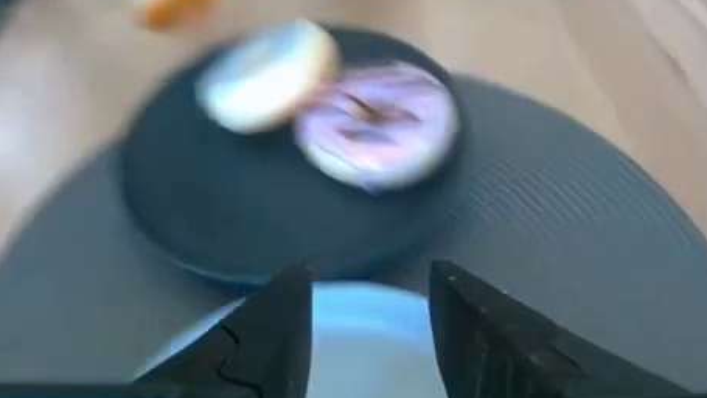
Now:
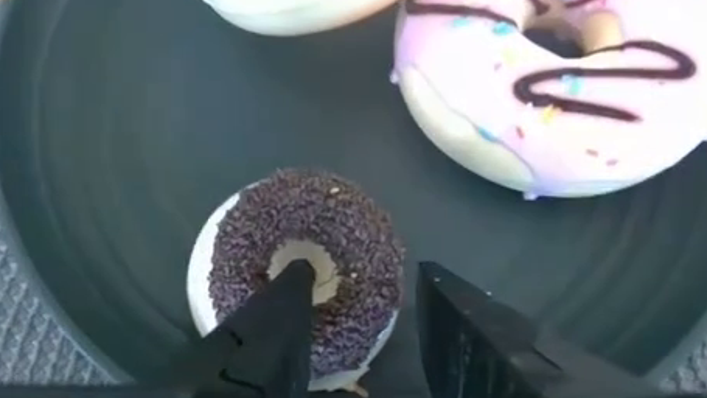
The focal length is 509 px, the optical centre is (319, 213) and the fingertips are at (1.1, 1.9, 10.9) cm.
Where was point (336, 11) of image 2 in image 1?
[270, 116]
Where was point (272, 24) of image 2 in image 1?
[244, 126]
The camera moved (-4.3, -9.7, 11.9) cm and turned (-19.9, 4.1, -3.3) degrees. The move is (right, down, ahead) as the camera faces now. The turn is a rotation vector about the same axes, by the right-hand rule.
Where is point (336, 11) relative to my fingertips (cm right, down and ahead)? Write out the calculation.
Same point in image 1: (270, 116)
Lens distortion: small
Corrected for the turn = (270, 116) rotated by (19.9, -4.1, 3.3) degrees = (235, -96)
Disparity in y = -96 - 11 = -107 px
Pixels from centre = -96 - 213 = -309 px
Depth = (focal length * move down - pixels from centre * move ahead) / disparity = (509 * (-9.7) - (-309) * 11.9) / (-107) = (-4937.3 - (-3677.1)) / (-107) = -1260.2 / (-107) = 11.8 cm
Right of the camera = (x - centre x) * depth / focal length = (336 - 319) * 11.8 / 509 = 0.4 cm
Down from the camera = (y - centre y) * depth / focal length = (11 - 213) * 11.8 / 509 = -4.7 cm
Offset = (right, down, depth) - fingertips = (0.4, -4.7, 11.8) - (1.1, 1.9, 10.9) = (-0.7, -6.6, 0.9) cm
Would the fingertips close on that exact spot? no
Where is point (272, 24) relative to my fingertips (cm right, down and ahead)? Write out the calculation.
Same point in image 1: (244, 126)
Lens distortion: small
Corrected for the turn = (244, 126) rotated by (19.9, -4.1, 3.3) degrees = (205, -85)
Disparity in y = -85 - 24 = -109 px
Pixels from centre = -85 - 213 = -298 px
Depth = (focal length * move down - pixels from centre * move ahead) / disparity = (509 * (-9.7) - (-298) * 11.9) / (-109) = (-4937.3 - (-3546.2)) / (-109) = -1391.1 / (-109) = 12.8 cm
Right of the camera = (x - centre x) * depth / focal length = (272 - 319) * 12.8 / 509 = -1.2 cm
Down from the camera = (y - centre y) * depth / focal length = (24 - 213) * 12.8 / 509 = -4.8 cm
Offset = (right, down, depth) - fingertips = (-1.2, -4.8, 12.8) - (1.1, 1.9, 10.9) = (-2.3, -6.7, 1.9) cm
Would the fingertips close on that exact spot? no
